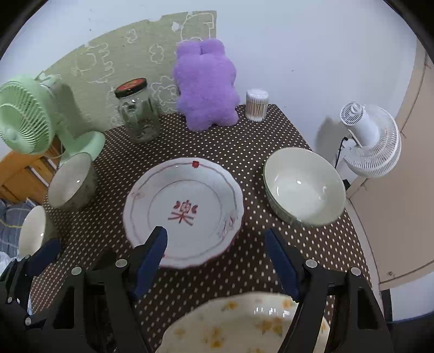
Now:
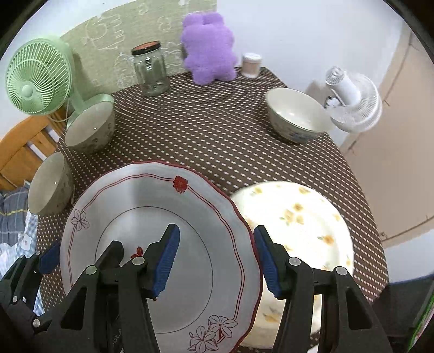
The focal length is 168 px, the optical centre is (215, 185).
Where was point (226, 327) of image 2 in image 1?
out of view
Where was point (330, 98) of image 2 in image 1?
[346, 139]
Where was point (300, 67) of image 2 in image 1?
[314, 102]
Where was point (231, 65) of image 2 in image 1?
[232, 107]
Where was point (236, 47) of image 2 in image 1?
[238, 83]
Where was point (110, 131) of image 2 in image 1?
[89, 192]
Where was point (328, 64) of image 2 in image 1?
[344, 97]
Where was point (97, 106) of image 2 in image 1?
[80, 156]
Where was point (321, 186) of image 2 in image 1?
hidden
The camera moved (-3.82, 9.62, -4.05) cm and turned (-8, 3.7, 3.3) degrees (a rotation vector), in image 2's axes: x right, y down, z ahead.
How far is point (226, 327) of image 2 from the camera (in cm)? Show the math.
Same point in image 1: out of view, so can't triangulate
Depth by eye ≈ 8.2 cm
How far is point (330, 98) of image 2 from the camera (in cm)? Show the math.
Same point in image 1: (346, 139)
Lens distortion: too large to triangulate
Depth by eye ≈ 47.1 cm
